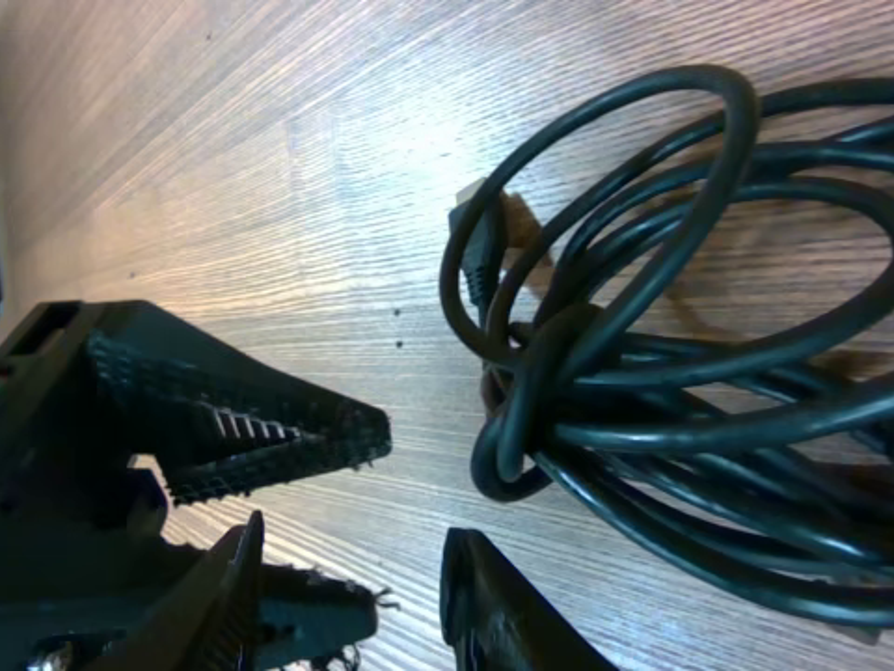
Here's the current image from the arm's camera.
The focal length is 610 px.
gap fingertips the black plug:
13.8 centimetres
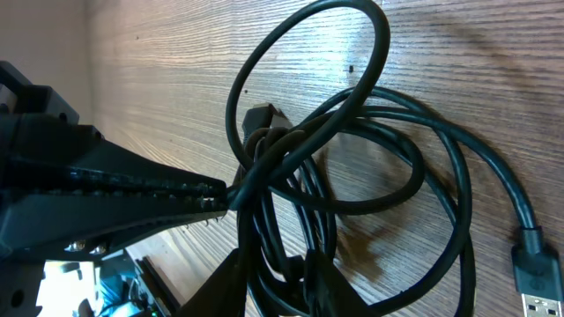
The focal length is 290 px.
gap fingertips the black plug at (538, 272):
10.7 centimetres
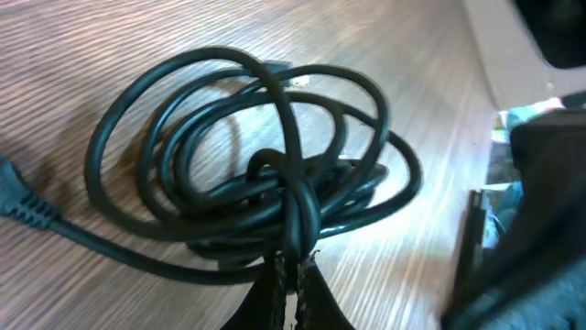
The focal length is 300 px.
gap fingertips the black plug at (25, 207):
9.8 centimetres
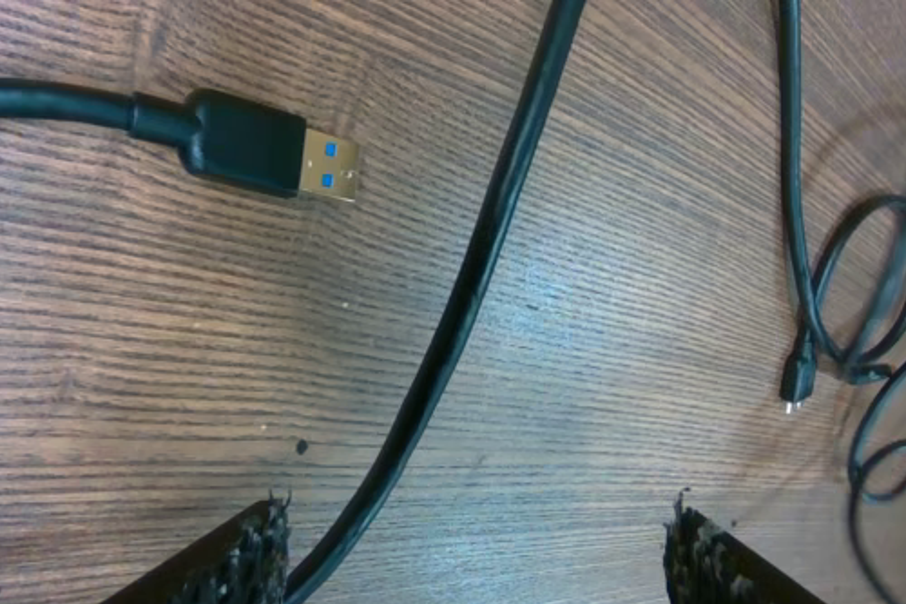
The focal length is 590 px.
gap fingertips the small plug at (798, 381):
21.9 centimetres
